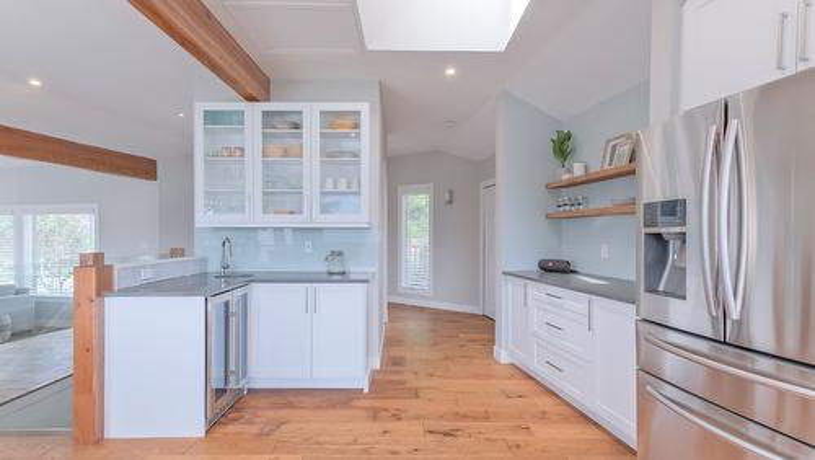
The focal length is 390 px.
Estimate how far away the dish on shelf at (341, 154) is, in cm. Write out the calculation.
Endpoints: (323, 154), (359, 154)
Physical span ≈ 31.7 cm
Span in the image = 359 - 323 = 36 px
Distance from the camera = focal length × physical span / span in the image = 390 × 31.7 / 36 = 343.4 cm
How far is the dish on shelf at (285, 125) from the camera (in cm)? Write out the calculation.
Endpoints: (269, 124), (301, 124)
Physical span ≈ 27.2 cm
Span in the image = 301 - 269 = 32 px
Distance from the camera = focal length × physical span / span in the image = 390 × 27.2 / 32 = 331.5 cm
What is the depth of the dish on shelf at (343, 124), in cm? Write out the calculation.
Endpoints: (329, 123), (359, 123)
Physical span ≈ 26.1 cm
Span in the image = 359 - 329 = 30 px
Distance from the camera = focal length × physical span / span in the image = 390 × 26.1 / 30 = 339.3 cm
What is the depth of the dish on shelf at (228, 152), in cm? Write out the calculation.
Endpoints: (207, 151), (245, 152)
Physical span ≈ 32.0 cm
Span in the image = √((245 - 207)² + (152 - 151)²) = 38 px
Distance from the camera = focal length × physical span / span in the image = 390 × 32.0 / 38 = 328.4 cm
